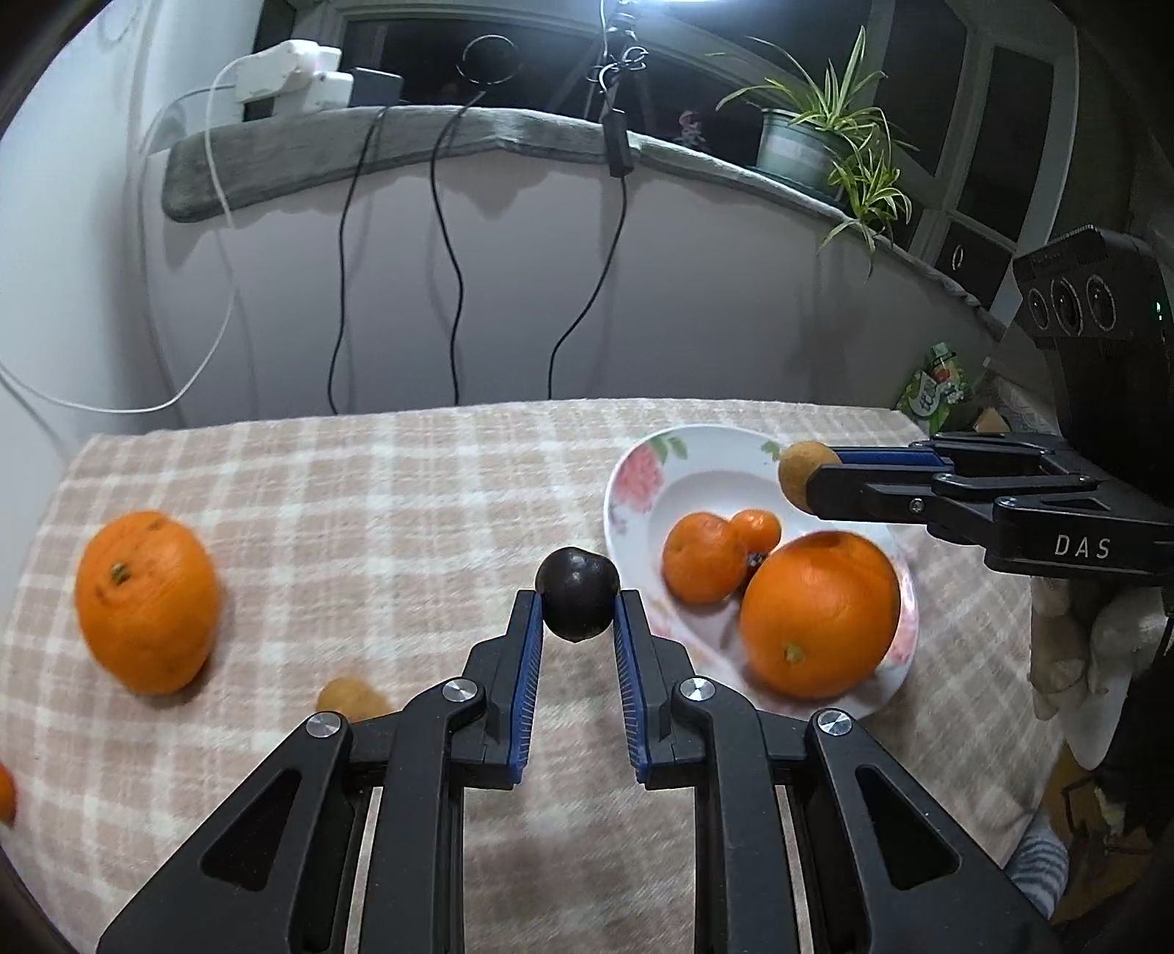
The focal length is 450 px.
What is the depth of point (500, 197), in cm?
33.7
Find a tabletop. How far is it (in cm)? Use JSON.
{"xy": [412, 470], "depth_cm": 22.9}
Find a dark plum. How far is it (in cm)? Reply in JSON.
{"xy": [577, 593], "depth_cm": 11.6}
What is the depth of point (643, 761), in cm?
6.7
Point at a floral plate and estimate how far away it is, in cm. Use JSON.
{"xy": [646, 470], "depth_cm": 22.2}
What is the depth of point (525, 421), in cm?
27.8
